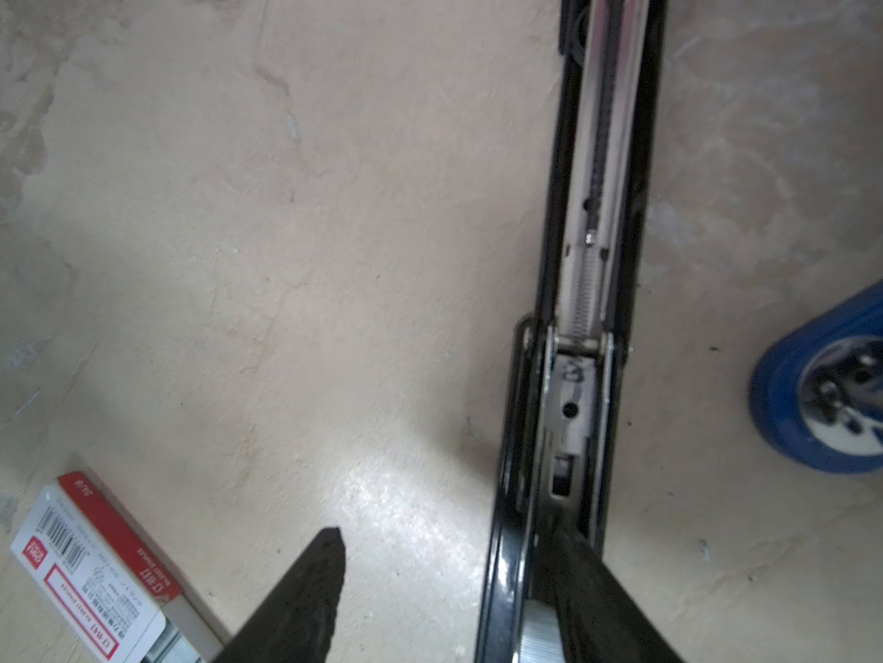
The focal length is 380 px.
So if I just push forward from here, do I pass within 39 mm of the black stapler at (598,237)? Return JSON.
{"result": false}
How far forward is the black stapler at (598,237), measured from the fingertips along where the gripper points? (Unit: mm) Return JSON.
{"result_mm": 35}
